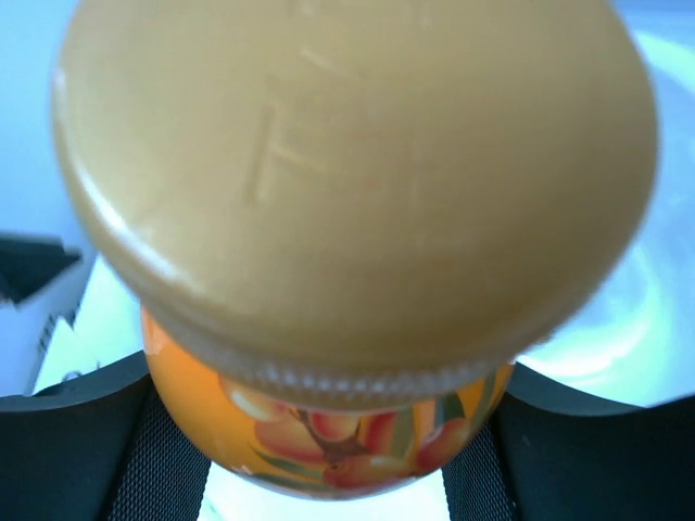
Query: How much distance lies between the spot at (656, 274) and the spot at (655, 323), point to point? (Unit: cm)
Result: Approximately 3.9 cm.
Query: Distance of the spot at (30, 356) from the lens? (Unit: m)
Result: Approximately 0.912 m.
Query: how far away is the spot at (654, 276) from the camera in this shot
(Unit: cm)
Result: Approximately 32.9 cm.
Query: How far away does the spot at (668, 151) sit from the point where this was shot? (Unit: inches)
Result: Approximately 13.3 in.
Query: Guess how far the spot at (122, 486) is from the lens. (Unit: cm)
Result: Approximately 3.0 cm.
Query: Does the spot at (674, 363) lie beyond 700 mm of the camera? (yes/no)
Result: No.
